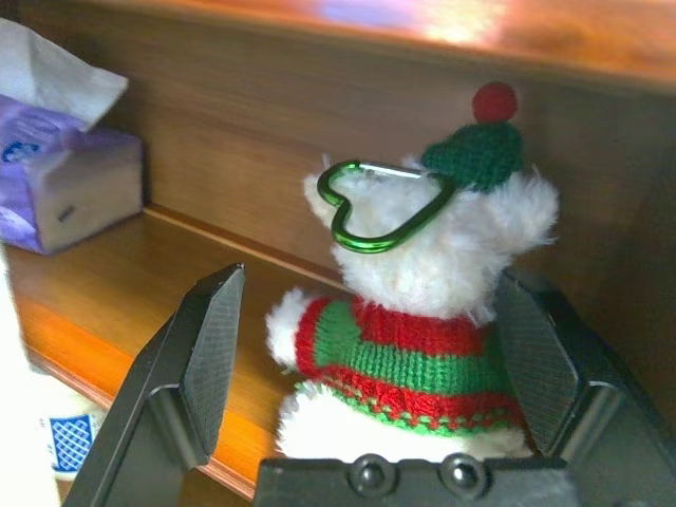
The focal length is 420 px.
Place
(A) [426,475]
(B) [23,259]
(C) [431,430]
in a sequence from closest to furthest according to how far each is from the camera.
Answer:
(A) [426,475], (C) [431,430], (B) [23,259]

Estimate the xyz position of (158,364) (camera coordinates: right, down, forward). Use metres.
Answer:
(-0.030, 0.019, 0.072)

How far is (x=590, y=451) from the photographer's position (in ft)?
0.240

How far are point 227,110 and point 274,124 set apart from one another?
0.043 m

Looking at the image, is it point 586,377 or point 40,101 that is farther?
point 40,101

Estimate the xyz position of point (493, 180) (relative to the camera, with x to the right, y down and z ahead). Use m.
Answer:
(0.055, -0.025, 0.143)

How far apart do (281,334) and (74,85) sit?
280mm

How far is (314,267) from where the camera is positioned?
1.112 ft

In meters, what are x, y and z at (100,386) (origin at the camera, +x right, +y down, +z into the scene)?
(-0.115, 0.065, 0.203)

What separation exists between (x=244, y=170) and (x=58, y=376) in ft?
0.642

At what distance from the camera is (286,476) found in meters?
0.061

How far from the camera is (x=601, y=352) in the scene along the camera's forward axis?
0.075 metres

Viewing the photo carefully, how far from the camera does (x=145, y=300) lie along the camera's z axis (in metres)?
0.276

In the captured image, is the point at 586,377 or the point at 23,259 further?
the point at 23,259

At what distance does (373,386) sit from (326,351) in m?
0.029

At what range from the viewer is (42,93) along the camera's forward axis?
0.325 meters

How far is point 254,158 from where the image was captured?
0.331 metres

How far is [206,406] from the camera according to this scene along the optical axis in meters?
0.079

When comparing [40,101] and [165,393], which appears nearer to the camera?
[165,393]

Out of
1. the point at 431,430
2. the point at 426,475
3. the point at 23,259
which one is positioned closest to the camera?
the point at 426,475

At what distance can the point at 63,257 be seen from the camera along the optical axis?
12.12 inches

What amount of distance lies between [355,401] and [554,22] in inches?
4.95

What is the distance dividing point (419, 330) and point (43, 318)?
0.225m
